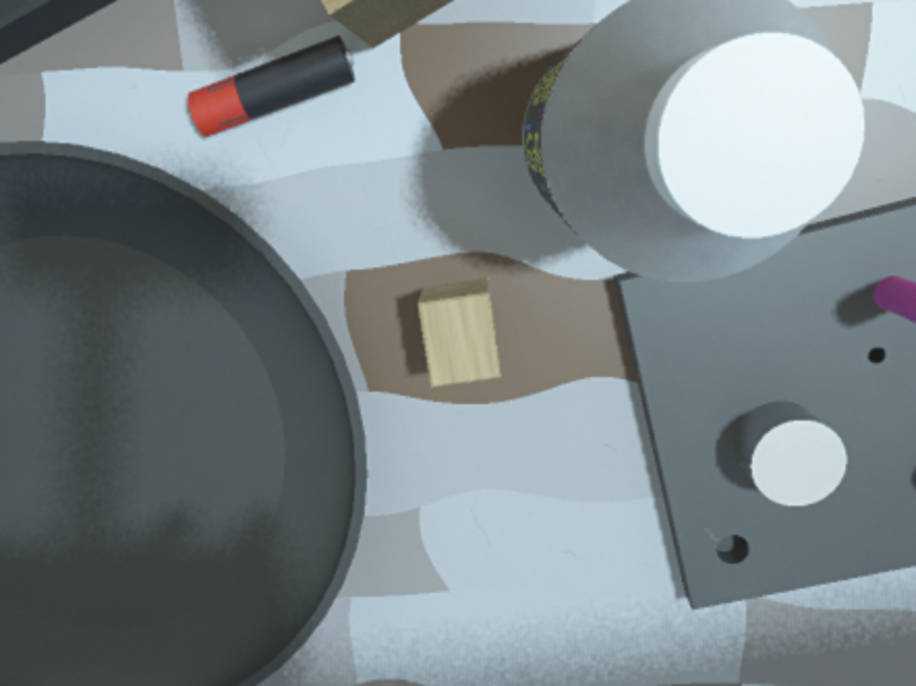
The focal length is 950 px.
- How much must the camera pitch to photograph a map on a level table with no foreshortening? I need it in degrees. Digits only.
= 12
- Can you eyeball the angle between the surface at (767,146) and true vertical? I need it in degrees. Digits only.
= 90
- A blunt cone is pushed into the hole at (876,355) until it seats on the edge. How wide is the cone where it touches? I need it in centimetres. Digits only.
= 0.5
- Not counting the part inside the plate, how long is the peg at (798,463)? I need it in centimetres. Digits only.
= 2.1
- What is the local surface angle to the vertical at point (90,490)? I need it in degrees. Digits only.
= 90
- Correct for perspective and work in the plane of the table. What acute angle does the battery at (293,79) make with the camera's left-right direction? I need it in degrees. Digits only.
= 18
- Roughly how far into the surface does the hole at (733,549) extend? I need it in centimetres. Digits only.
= 1.0
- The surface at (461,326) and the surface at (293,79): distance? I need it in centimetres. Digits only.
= 8.9
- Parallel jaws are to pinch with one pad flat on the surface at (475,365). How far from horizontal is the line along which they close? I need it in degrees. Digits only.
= 90
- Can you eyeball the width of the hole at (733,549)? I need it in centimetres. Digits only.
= 1.0
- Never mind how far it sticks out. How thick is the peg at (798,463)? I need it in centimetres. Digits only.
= 2.7
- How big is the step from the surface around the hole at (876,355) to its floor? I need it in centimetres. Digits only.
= 0.8
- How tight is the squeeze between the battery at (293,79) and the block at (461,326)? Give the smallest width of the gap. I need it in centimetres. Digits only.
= 6.7
